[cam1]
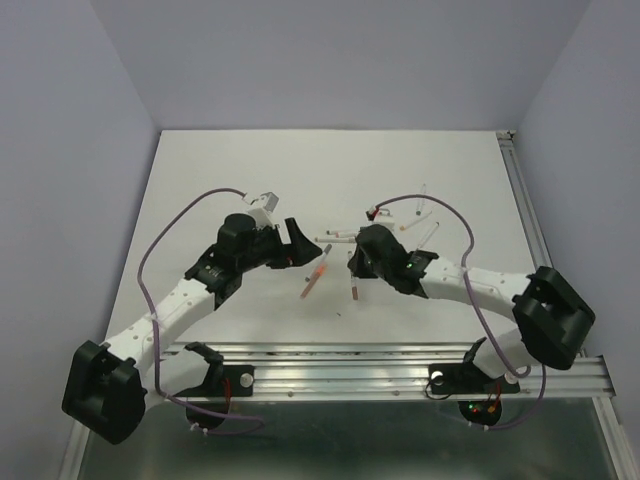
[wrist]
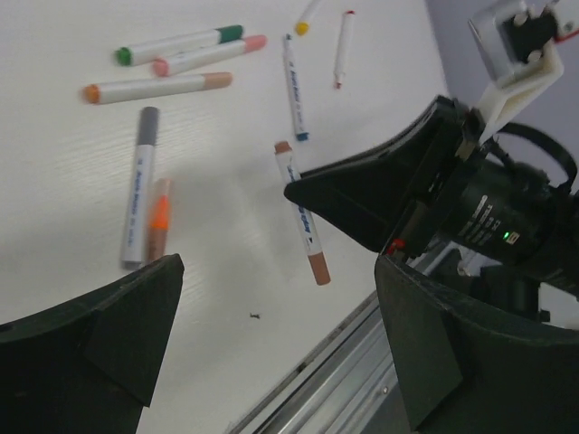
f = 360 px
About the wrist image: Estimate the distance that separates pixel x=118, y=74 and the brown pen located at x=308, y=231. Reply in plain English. The vector from pixel x=118, y=74 to the brown pen located at x=308, y=231 has a length of 181 mm.
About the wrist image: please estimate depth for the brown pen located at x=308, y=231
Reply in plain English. The distance between the lens and the brown pen located at x=308, y=231 is 274 mm.
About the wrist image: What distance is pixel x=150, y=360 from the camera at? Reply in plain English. Pixel x=150, y=360 has a depth from the camera of 115 mm.
